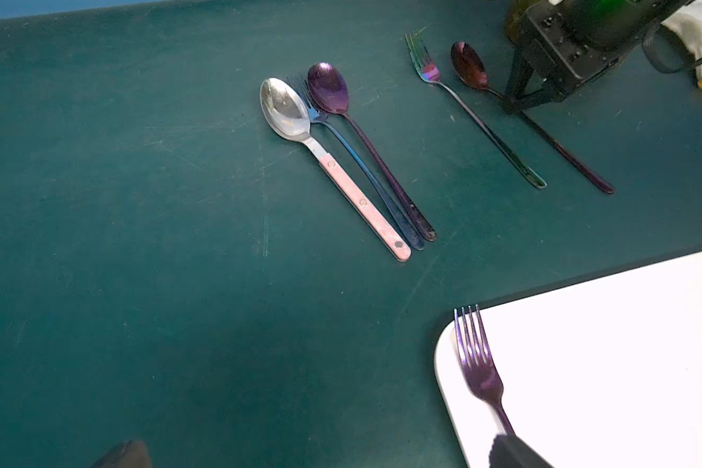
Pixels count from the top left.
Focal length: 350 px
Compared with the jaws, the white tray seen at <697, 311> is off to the right.
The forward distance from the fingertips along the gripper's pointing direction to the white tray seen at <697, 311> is 15.2 cm.
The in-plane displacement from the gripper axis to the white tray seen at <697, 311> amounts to 28.5 cm right and 7.9 cm down.
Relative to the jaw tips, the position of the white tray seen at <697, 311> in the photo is higher.
